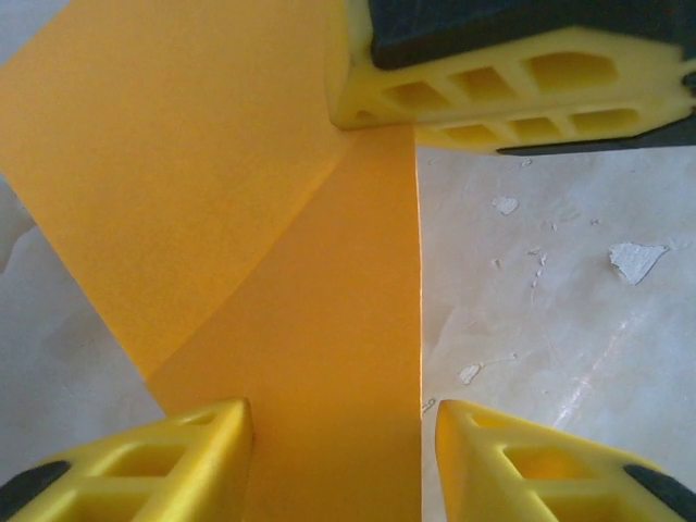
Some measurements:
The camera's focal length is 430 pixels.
Seen from the camera, the paper sheet at (273,273) lies at a depth of ten centimetres.
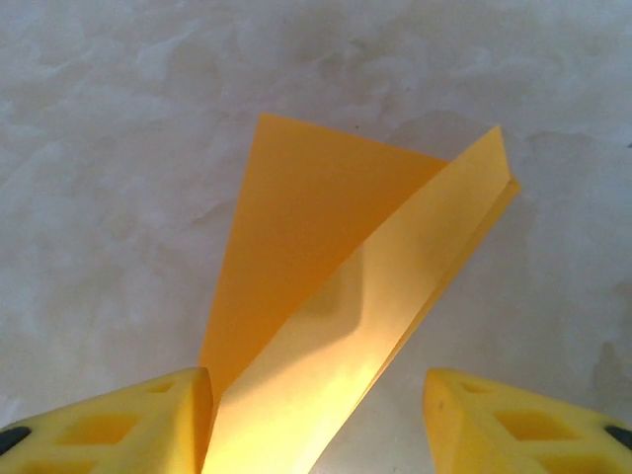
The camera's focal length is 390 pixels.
Seen from the camera, the table at (118,148) lies at a depth of fourteen centimetres.
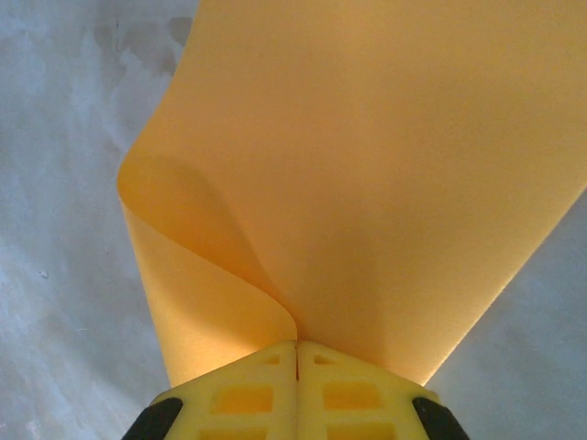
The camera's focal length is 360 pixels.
Seen from the camera, the sheet at (367,183) lies at a depth of eight centimetres.
